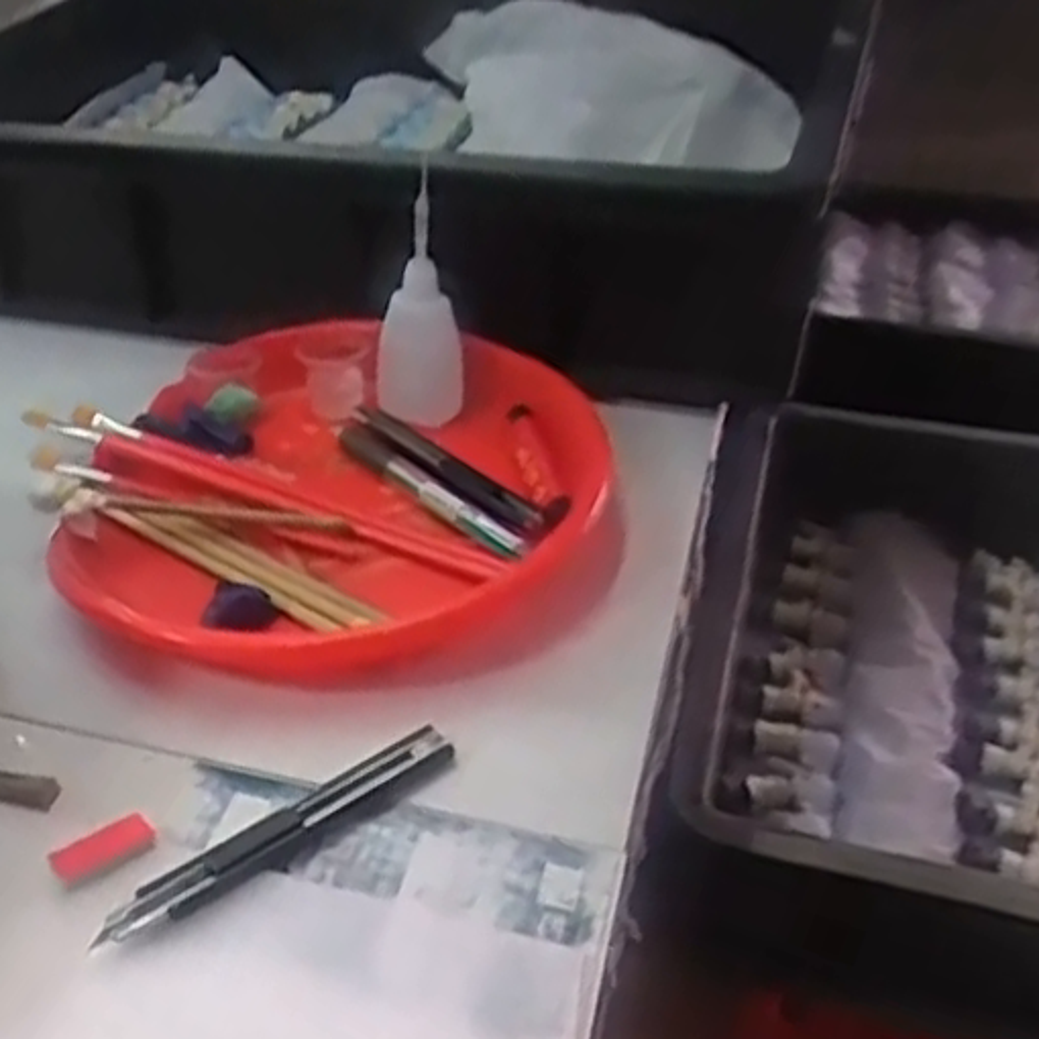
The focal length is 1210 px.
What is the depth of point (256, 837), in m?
0.408
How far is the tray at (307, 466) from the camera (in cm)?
55.0
